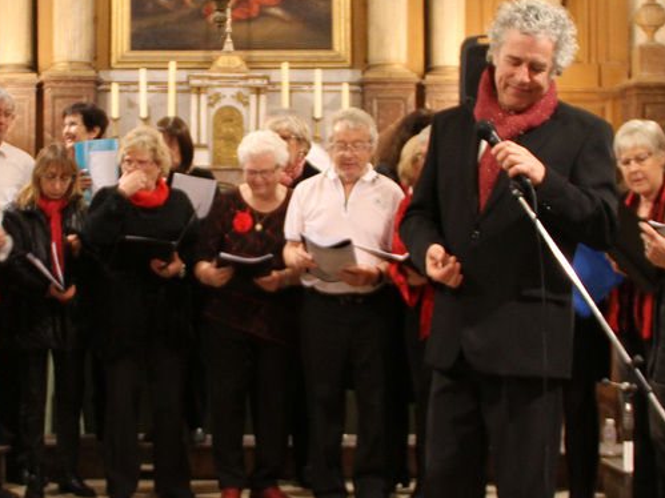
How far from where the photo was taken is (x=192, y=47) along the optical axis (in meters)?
11.7

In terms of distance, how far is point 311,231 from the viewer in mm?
5153

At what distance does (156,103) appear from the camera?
1145 centimetres

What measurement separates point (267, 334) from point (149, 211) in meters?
0.69

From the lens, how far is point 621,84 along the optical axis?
39.4 feet

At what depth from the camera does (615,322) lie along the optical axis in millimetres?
5175

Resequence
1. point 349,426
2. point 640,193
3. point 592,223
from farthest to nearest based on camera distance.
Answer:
point 349,426, point 640,193, point 592,223

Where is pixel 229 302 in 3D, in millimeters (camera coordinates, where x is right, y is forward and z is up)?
(-410, 5350, -215)

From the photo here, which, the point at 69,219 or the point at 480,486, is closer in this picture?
the point at 480,486

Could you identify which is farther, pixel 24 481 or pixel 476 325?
pixel 24 481

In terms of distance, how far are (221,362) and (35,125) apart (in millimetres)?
6606

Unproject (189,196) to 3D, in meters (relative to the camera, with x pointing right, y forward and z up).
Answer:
(-0.61, 5.68, 0.22)

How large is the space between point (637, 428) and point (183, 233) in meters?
1.91

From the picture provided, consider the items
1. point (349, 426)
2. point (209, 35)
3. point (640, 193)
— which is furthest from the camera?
point (209, 35)

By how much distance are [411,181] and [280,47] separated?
22.3 ft

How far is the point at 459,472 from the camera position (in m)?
3.32

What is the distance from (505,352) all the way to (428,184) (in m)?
0.50

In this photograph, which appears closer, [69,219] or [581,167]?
[581,167]

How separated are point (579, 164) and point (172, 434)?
2.78 m

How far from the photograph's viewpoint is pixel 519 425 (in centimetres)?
323

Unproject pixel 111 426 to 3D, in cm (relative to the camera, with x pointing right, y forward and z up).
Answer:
(-90, 545, -72)

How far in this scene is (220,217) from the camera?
5.35 meters

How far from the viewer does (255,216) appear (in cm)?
538
